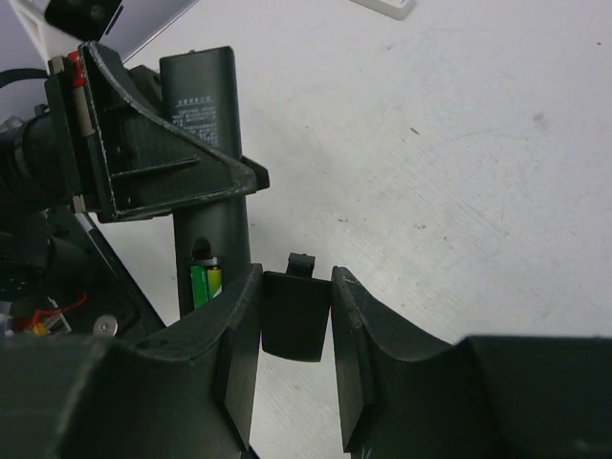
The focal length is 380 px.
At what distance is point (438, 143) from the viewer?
407mm

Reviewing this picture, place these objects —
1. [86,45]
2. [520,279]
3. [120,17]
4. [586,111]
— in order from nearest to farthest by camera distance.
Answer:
[86,45] < [520,279] < [586,111] < [120,17]

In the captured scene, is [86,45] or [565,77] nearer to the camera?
[86,45]

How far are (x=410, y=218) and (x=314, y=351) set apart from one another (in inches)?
10.13

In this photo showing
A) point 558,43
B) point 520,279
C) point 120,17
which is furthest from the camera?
point 120,17

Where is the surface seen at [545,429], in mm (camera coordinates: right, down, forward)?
(19, 16, 29)

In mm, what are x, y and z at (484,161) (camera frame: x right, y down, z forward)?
(188, -70, 390)

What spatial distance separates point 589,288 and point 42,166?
438 mm

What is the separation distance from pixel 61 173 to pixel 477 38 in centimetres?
45.4

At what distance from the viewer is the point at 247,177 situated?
0.677 ft

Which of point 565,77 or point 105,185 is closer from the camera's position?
point 105,185

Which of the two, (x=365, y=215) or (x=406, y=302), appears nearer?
(x=406, y=302)

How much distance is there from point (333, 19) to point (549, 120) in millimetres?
292

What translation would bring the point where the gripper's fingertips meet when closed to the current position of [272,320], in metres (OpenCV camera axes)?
(-0.010, 0.020, 0.007)

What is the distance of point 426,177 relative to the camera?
39.8 cm

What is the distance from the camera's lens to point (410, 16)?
1.544 feet

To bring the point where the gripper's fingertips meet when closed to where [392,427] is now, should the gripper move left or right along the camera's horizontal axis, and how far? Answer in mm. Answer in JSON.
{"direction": "right", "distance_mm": 18}

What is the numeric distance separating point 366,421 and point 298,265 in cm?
7.1

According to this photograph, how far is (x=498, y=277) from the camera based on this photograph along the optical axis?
35.1 centimetres

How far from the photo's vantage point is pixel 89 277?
16.67 inches

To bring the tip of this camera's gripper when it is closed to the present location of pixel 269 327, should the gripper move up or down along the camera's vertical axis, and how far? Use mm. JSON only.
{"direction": "down", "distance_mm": 23}

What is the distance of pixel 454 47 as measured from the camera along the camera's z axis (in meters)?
0.443

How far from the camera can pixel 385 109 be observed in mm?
434

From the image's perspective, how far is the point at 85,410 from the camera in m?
0.037

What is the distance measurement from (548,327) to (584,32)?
331 millimetres

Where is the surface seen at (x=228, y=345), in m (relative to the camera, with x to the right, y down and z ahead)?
(-0.017, 0.027, 0.086)

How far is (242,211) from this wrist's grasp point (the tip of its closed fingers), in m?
0.087
